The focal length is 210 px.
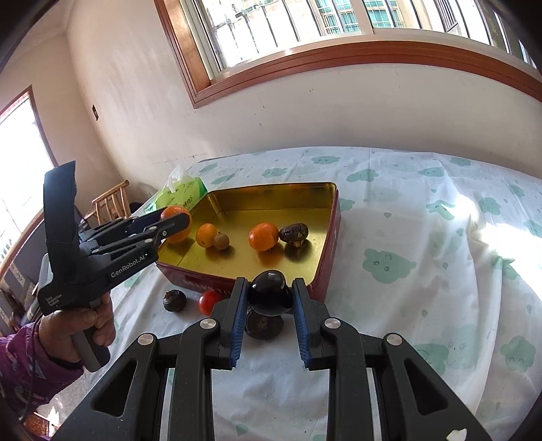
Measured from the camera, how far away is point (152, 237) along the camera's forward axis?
16.8 centimetres

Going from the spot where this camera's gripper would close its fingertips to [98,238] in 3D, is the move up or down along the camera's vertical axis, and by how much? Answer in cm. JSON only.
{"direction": "up", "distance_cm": 2.8}

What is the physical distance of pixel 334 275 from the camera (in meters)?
0.222

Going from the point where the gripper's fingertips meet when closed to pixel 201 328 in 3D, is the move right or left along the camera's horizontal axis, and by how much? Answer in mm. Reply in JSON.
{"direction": "left", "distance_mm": 29}

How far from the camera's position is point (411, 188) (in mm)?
293

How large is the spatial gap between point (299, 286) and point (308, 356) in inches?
1.76

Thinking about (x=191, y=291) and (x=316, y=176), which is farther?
(x=316, y=176)

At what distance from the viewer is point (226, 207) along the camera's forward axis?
38.9 centimetres

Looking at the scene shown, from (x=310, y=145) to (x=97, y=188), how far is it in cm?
275.0

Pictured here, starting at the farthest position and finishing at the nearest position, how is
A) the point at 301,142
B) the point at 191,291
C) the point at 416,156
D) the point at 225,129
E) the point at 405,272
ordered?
the point at 225,129 → the point at 301,142 → the point at 416,156 → the point at 191,291 → the point at 405,272

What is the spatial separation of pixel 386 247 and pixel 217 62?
1.018 metres

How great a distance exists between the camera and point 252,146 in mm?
802

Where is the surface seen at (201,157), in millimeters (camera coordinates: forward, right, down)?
(1033, -373, -393)

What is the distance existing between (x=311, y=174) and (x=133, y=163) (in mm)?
1951

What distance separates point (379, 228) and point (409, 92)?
436 mm

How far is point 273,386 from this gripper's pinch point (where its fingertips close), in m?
0.102

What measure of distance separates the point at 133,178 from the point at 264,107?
1.944 metres

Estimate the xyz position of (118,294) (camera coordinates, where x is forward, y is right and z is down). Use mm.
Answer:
(302, -284, 119)

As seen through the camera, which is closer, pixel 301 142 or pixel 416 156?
pixel 416 156

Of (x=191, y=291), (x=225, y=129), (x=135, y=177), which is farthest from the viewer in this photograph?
(x=135, y=177)

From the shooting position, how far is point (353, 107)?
1.613 ft

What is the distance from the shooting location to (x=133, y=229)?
0.197 m

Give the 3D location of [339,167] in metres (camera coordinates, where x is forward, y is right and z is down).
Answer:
(0.409, 0.146, -0.135)

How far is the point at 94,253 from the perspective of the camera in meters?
0.132

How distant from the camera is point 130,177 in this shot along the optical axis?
1942 mm

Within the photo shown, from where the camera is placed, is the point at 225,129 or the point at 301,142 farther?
the point at 225,129

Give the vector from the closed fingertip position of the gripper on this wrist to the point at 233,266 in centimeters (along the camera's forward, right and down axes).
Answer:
(15.0, -5.1, 1.2)
